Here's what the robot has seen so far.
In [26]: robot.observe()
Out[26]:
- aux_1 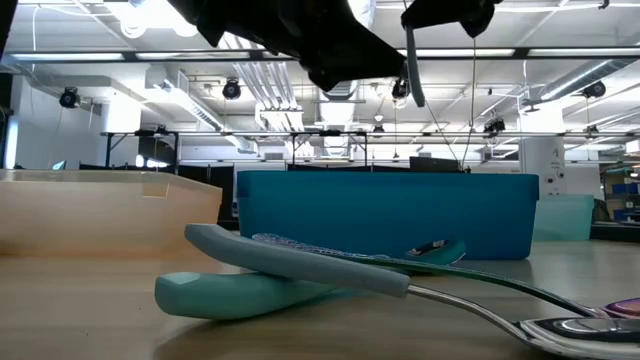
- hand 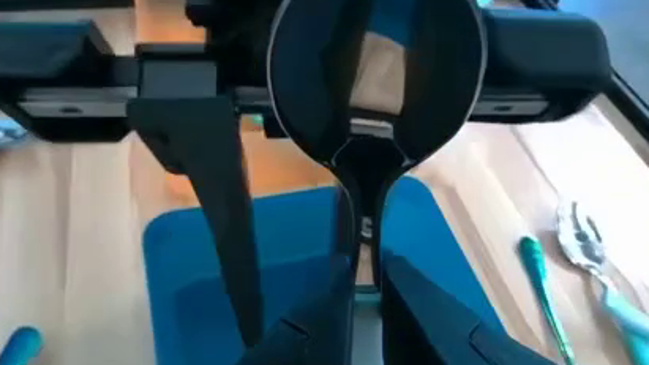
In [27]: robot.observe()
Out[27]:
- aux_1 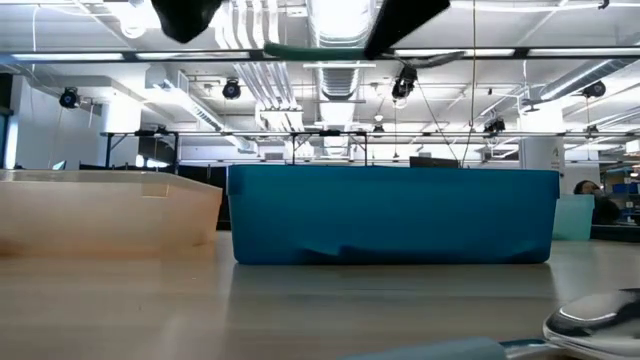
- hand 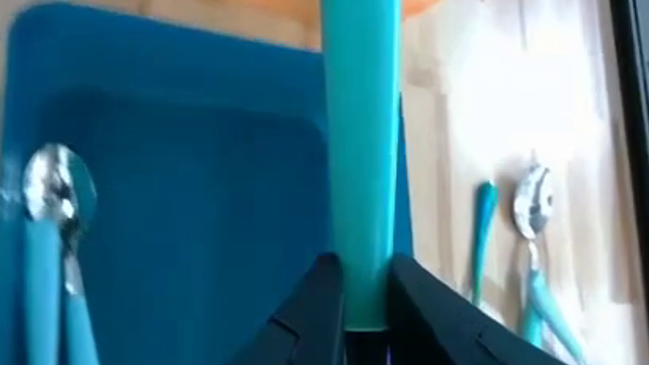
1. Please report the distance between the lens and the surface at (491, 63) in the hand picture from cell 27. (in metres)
0.427 m
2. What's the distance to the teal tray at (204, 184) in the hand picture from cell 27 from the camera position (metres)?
0.288 m
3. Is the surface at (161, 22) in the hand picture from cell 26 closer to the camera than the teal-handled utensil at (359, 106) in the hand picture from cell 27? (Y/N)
N
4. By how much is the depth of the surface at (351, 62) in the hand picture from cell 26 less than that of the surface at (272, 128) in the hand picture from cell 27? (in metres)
0.211 m
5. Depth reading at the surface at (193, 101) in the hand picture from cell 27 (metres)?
0.293 m
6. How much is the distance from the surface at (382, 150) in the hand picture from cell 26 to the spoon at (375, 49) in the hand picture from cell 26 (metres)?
0.021 m
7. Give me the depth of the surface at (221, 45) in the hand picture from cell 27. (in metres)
0.250 m
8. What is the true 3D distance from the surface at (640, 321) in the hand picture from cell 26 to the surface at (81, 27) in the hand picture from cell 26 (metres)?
0.379 m
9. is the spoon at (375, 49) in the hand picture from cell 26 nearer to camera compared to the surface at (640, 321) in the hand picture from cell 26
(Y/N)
Y
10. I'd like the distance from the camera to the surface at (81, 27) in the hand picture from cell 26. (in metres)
0.143 m
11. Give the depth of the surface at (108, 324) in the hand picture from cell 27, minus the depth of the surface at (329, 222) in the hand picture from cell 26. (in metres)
-0.117 m
